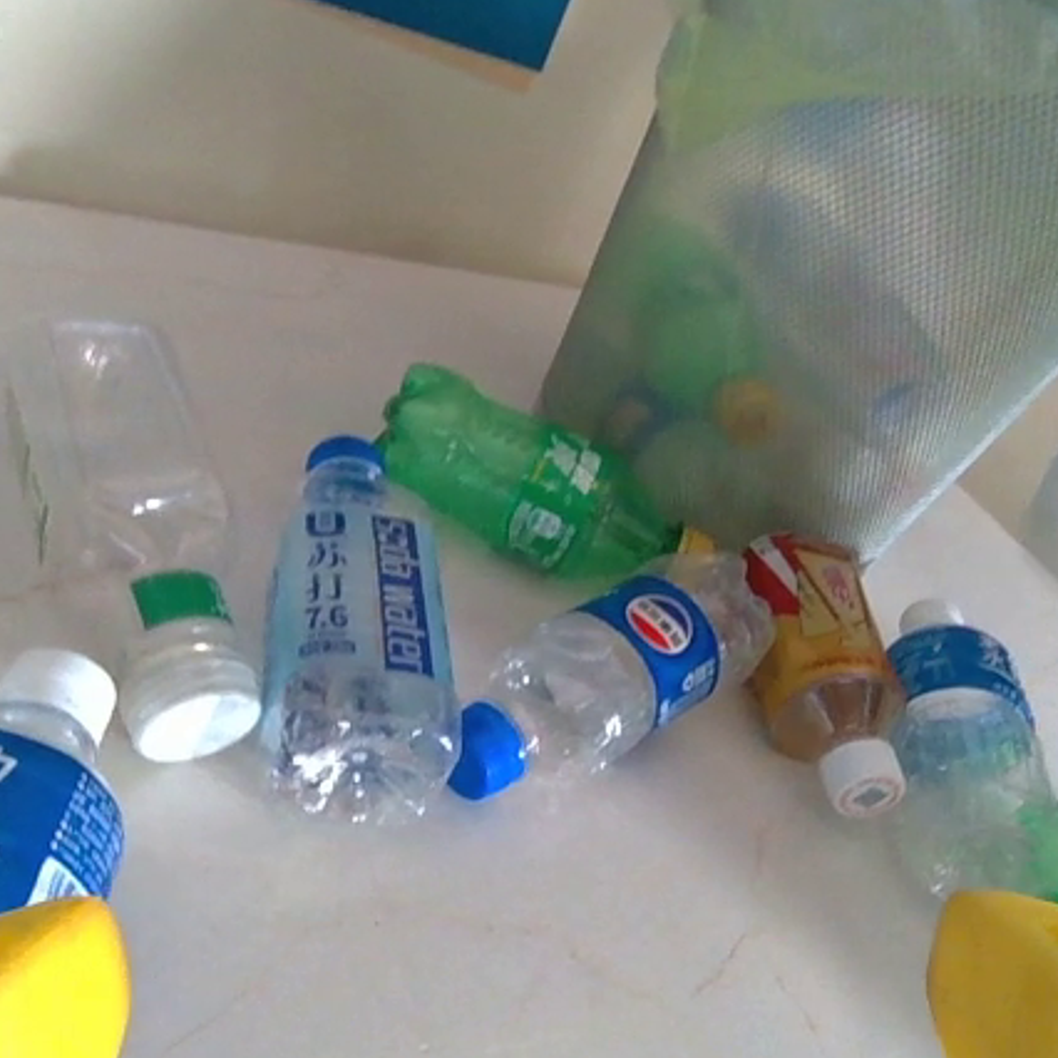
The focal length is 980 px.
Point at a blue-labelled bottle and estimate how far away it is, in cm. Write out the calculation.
Position in the image: (974, 825)
Edges: (898, 750), (1039, 747)
Size in the image = √((1039 - 898)² + (750 - 747)²) = 141 px
True size ≈ 5.6 cm
Distance from the camera = focal length · true size / size in the image = 980 · 5.6 / 141 = 38.9 cm
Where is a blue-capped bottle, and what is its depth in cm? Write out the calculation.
Position in the image: (363, 709)
Edges: (271, 629), (445, 629)
Size in the image = 445 - 271 = 174 px
True size ≈ 5.5 cm
Distance from the camera = focal length · true size / size in the image = 980 · 5.5 / 174 = 31.0 cm
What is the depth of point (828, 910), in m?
0.370
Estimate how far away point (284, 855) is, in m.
0.298
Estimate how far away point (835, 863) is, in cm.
38.9
